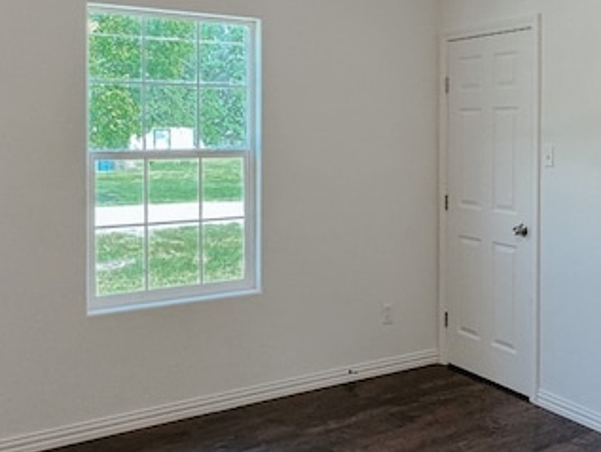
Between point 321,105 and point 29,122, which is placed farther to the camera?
point 321,105

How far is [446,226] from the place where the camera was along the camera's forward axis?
4714 millimetres

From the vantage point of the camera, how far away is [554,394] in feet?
12.7

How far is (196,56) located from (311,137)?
745 millimetres

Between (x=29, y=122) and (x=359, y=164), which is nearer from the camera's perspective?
(x=29, y=122)

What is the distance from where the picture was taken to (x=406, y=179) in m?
4.64

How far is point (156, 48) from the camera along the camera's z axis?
13.0 ft

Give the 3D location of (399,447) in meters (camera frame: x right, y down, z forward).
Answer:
(0.47, 1.04, 3.53)

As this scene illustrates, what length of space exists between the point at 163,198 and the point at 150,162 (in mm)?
192

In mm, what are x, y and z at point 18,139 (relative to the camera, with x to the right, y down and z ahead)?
(-1233, -379, 3650)

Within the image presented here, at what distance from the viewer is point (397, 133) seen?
4.59 m

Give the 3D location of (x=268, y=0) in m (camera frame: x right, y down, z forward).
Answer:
(-0.15, -1.19, 4.16)

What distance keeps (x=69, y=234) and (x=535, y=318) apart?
238 cm

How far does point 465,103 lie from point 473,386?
66.2 inches

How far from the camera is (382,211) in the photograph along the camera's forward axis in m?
4.57

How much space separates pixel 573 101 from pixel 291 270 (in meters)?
1.77

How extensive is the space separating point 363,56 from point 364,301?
1434 mm

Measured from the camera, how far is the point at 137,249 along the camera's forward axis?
4.00 m

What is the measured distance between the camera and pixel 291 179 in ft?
14.0

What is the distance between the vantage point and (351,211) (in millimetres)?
4472
